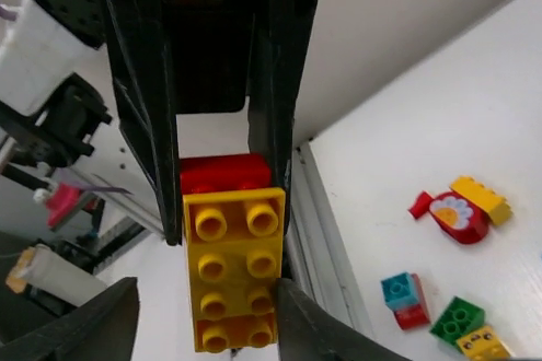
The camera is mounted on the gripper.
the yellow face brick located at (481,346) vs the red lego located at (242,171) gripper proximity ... The red lego.
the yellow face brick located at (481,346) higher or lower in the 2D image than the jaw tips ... Lower.
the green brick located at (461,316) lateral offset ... 0.25 meters to the right.
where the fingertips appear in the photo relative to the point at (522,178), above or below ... Below.
